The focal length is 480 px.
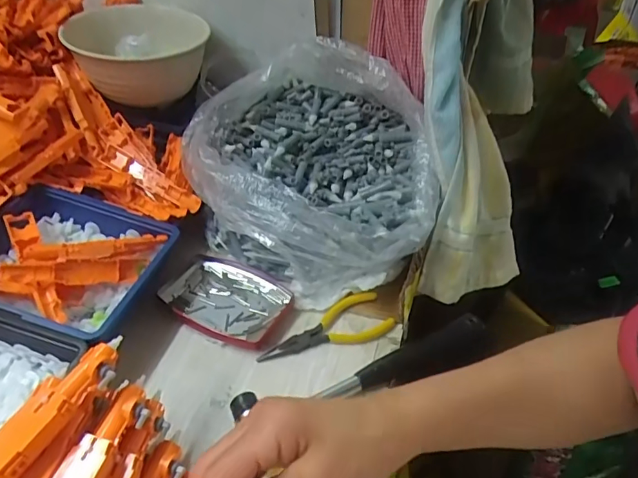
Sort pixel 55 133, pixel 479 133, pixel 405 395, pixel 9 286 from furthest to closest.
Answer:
pixel 55 133, pixel 479 133, pixel 9 286, pixel 405 395

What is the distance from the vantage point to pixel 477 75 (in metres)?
0.511

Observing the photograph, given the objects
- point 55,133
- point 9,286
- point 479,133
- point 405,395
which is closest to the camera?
point 405,395

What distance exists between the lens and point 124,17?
2.123 ft

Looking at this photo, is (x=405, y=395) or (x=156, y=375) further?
(x=156, y=375)

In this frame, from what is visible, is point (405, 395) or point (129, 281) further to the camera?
point (129, 281)

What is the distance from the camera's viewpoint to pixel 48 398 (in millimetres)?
294

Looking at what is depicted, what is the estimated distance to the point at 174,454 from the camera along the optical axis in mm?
336

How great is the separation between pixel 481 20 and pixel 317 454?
429 millimetres

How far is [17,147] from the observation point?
1.543 ft

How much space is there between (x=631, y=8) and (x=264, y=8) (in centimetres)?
215.0

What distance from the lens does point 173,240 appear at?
47.6 centimetres

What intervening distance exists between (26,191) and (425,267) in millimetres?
405

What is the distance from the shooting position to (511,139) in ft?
2.534

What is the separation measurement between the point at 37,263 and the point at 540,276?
1.823 ft

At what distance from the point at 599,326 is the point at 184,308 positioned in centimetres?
35.4

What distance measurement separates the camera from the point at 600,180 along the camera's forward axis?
67.6 centimetres

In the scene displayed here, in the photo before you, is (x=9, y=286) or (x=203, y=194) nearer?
(x=9, y=286)

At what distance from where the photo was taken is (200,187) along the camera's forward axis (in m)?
0.496

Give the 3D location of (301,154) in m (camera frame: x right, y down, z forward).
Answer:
(-0.021, -0.098, 0.563)

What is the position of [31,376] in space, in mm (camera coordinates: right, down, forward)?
(-220, 105, 370)

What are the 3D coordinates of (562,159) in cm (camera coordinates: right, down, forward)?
(41.1, -13.4, 81.5)

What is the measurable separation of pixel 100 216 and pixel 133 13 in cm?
31.4
